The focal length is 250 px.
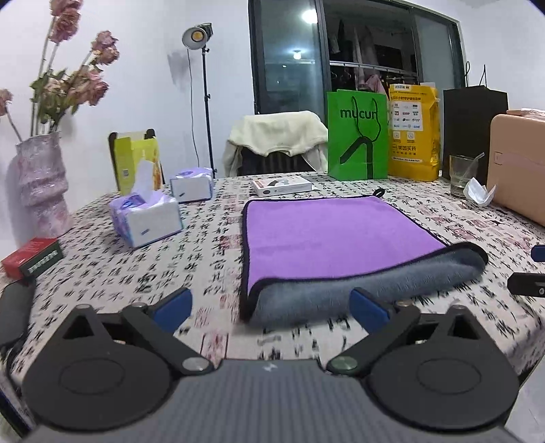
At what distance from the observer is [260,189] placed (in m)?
0.593

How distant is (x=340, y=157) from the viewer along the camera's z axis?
70.4 cm

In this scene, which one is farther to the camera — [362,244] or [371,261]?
[362,244]

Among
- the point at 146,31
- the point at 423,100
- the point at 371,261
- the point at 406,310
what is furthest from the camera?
the point at 146,31

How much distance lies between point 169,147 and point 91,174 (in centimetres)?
82.9

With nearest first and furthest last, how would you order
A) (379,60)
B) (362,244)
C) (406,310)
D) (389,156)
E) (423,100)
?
(406,310) → (362,244) → (423,100) → (389,156) → (379,60)

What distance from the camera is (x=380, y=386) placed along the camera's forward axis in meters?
0.047

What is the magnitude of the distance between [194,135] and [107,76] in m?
0.983

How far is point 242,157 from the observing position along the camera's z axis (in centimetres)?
148.7

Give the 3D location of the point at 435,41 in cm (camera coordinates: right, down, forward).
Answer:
(180.3, -204.3, 177.7)

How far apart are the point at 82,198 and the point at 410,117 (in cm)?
109.1

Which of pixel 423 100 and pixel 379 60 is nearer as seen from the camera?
pixel 423 100

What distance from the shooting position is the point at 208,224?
1.473ft

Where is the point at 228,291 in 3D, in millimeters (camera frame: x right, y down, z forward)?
(-46, 68, 264)

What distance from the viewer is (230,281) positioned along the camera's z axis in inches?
11.09

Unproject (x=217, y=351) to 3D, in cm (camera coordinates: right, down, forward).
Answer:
(-4.4, 10.0, 18.6)

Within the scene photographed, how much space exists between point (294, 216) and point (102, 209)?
0.551 meters

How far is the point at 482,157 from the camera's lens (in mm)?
480

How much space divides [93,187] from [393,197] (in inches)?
37.30

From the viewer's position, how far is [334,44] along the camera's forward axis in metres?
2.724

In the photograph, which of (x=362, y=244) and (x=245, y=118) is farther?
(x=245, y=118)

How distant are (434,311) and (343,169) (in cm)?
57.5

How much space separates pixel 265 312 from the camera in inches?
8.18
